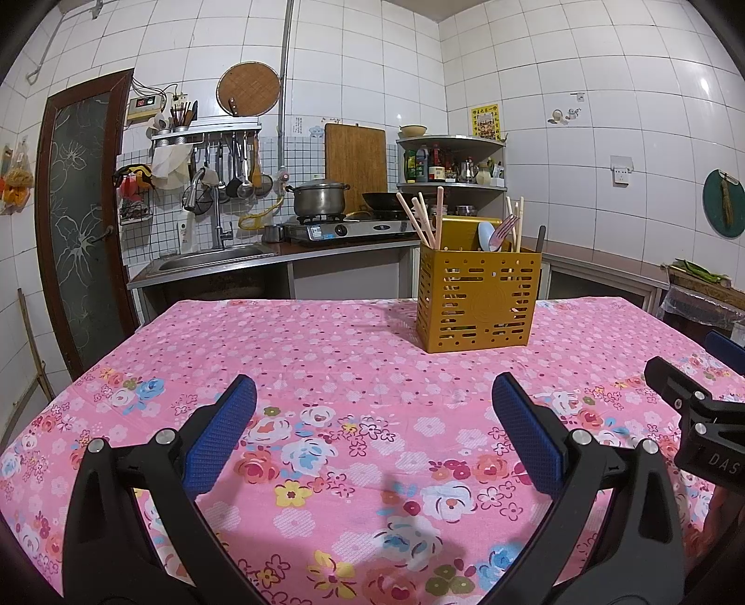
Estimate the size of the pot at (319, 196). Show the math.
Physical span ≈ 23.2 cm
Opposite edges: (293, 199), (344, 195)
Span in pixels = √((344 - 293)² + (199 - 195)²) = 51 px
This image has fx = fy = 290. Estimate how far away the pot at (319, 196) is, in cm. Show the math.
Distance from the camera = focal length × physical span / span in pixels = 290 × 23.2 / 51 = 131.9 cm
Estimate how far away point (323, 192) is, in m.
1.213
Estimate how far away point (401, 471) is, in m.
0.181
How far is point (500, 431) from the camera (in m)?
0.212
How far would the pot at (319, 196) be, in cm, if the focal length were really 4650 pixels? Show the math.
Distance from the camera = focal length × physical span / span in pixels = 4650 × 23.2 / 51 = 2115.3 cm
